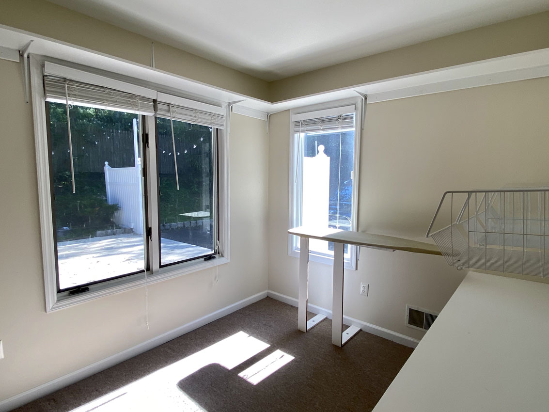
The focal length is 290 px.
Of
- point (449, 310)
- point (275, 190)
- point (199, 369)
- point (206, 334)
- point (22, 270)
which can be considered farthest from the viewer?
point (275, 190)

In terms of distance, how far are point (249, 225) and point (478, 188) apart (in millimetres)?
2161

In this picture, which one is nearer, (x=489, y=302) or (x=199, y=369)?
(x=489, y=302)

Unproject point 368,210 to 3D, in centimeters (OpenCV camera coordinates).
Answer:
(88, 4, 266)

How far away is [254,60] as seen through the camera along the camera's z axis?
2.73 m

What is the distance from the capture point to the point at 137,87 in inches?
86.4

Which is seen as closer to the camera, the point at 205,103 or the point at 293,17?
the point at 293,17

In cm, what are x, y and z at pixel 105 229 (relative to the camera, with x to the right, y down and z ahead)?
(-131, 18, 222)

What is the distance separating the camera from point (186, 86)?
7.66 ft

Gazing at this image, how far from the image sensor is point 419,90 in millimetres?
2303

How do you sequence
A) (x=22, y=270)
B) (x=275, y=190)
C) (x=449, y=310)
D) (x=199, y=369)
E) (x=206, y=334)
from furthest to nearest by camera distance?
1. (x=275, y=190)
2. (x=206, y=334)
3. (x=199, y=369)
4. (x=22, y=270)
5. (x=449, y=310)

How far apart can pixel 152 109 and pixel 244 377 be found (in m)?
2.19

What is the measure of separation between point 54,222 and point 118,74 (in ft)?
3.79

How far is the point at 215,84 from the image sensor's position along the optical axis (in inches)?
110

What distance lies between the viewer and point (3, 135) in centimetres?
169

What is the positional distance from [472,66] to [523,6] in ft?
1.49

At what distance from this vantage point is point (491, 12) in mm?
1864

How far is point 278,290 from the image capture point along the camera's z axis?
11.3 ft

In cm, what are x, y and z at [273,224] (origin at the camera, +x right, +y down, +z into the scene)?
(-2, 22, 346)

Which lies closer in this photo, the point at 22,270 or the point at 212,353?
the point at 22,270

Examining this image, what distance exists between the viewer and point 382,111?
2.53 m

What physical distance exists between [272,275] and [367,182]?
1624 mm

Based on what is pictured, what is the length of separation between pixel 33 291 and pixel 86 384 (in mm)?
761
